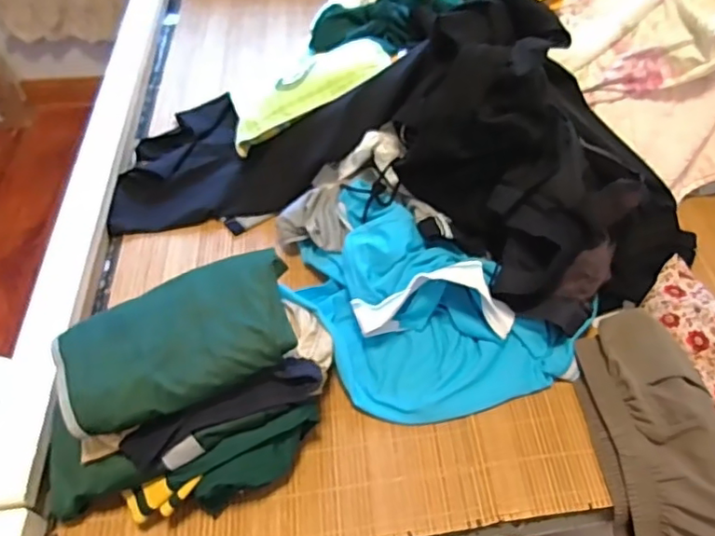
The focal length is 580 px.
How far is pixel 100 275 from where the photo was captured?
89.8cm

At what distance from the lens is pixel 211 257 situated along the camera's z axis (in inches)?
36.74

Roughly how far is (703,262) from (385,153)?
0.561 metres

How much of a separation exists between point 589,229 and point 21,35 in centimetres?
152.2

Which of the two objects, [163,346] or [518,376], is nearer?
[163,346]

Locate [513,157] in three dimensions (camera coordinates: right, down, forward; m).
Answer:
(0.207, -0.146, 0.743)

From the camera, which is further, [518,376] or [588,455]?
[518,376]

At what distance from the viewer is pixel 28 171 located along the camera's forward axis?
1776 mm

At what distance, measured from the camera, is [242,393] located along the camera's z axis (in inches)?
25.82

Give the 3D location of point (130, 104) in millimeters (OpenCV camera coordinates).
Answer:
(-373, -275, 1076)

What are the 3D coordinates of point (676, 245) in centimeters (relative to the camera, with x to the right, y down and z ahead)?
(51.2, -3.7, 85.8)

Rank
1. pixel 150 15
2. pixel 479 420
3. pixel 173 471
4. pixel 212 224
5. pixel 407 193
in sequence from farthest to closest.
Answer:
pixel 150 15, pixel 212 224, pixel 407 193, pixel 479 420, pixel 173 471

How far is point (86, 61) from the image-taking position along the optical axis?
5.652ft

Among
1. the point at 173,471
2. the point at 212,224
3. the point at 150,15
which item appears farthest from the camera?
the point at 150,15

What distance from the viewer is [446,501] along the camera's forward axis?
2.217 feet

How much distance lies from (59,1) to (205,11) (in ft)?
1.483

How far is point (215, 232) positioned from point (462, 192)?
1.288ft

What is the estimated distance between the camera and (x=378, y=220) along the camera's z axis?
823 millimetres

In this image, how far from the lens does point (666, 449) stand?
0.655m

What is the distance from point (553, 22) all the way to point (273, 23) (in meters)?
0.818

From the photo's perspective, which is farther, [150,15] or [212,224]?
[150,15]

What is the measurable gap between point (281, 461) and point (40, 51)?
145.8 centimetres

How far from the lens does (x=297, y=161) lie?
38.07 inches
